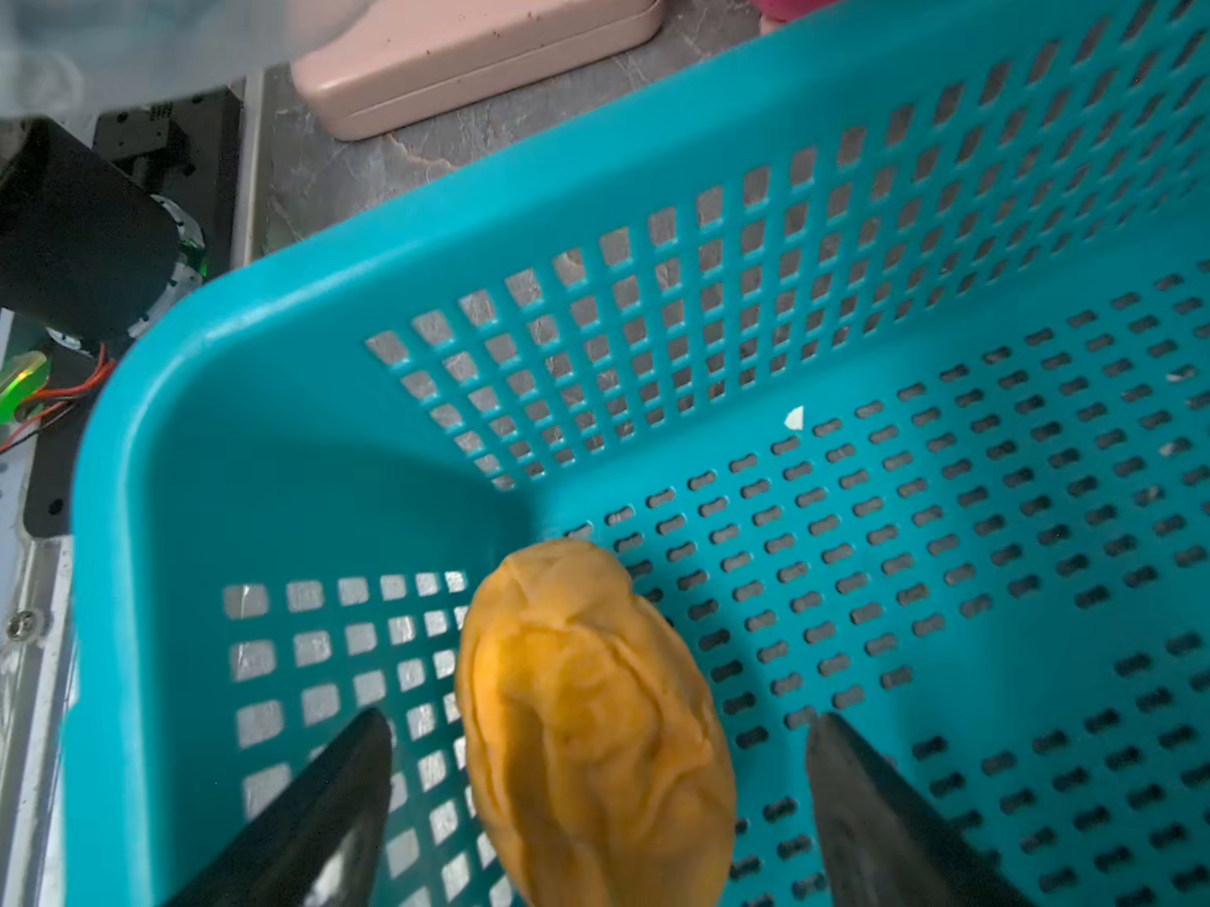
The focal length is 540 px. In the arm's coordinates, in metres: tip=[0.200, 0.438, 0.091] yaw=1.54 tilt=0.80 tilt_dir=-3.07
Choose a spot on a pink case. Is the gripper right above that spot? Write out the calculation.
Pink case: at (482, 32)
Going straight down, the gripper lands at: (621, 714)
Gap right in the picture ≈ -0.059 m
Gap up in the picture ≈ 0.232 m
Picture right, in the arm's axes = (cos(yaw), sin(yaw)) = (cos(1.54), sin(1.54)) = (0.031, 1.000)
Picture up, in the arm's axes = (-sin(yaw), cos(yaw)) = (-1.000, 0.031)
Move = gap right × picture right + gap up × picture up = -0.059 × (0.031, 1.000) + 0.232 × (-1.000, 0.031) = (-0.234, -0.052) m
New position = tip + move = (0.200, 0.438) + (-0.234, -0.052) = (-0.034, 0.386) m
Distance to move = √((-0.234)² + (-0.052)²) = 0.240 m
Lined up (within 0.02 m)? 0.240 ≥ 0.02, so no
